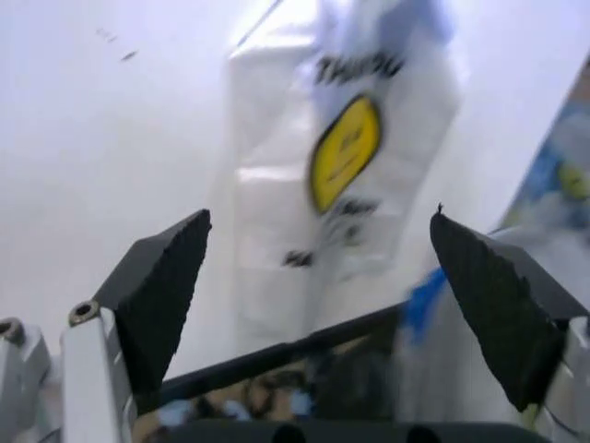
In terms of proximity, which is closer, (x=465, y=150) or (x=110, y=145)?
(x=110, y=145)

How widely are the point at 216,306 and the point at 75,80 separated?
288mm

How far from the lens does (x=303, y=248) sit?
1.163ft

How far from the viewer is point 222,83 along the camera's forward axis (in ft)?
1.038

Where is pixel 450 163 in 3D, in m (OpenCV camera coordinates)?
(0.274, -0.080, 0.524)

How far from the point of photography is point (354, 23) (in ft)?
0.960

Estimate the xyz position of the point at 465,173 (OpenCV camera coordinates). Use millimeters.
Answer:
(317, -71, 554)

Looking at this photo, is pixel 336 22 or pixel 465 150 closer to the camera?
pixel 336 22

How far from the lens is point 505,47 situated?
0.445 m

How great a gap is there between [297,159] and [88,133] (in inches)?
8.24

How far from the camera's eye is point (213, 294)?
0.453m

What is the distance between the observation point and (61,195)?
307 millimetres

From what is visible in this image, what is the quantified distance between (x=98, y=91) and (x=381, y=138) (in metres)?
0.333

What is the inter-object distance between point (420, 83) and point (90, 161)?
1.241 ft

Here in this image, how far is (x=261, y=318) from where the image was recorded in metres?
0.396

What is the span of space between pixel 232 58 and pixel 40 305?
31.6 centimetres

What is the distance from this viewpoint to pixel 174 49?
0.285 metres

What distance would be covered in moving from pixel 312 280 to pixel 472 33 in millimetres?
336

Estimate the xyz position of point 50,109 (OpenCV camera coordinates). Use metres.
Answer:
(-0.223, -0.079, 0.270)

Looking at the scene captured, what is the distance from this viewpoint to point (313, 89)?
11.94 inches
